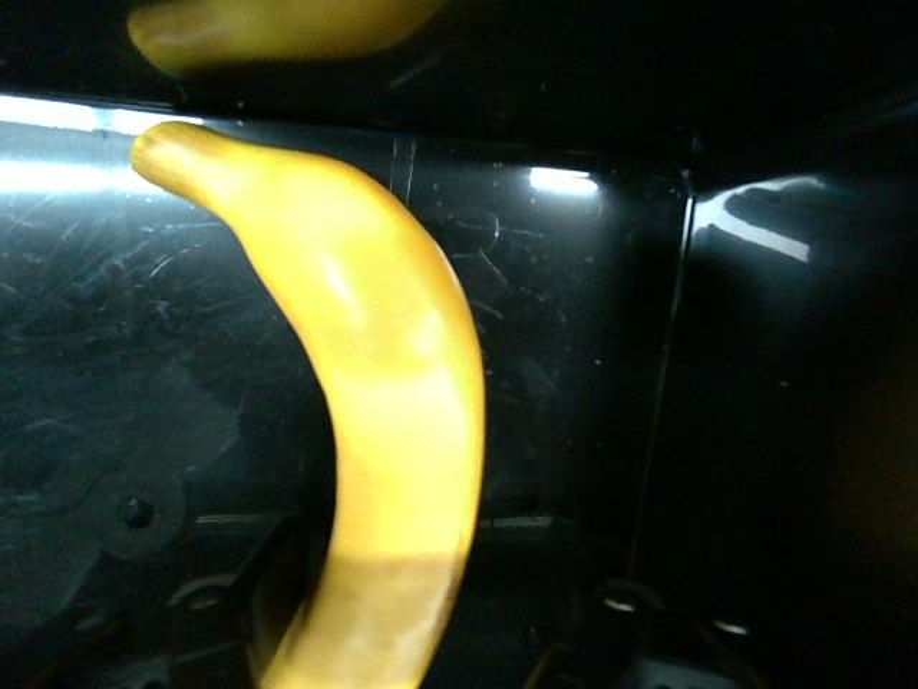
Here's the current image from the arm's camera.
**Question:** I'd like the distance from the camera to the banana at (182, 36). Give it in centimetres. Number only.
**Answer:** 9.7

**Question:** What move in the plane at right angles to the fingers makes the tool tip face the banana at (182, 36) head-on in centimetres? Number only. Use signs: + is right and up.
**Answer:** (-3.9, +12.3)

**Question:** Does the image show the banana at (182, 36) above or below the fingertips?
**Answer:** above

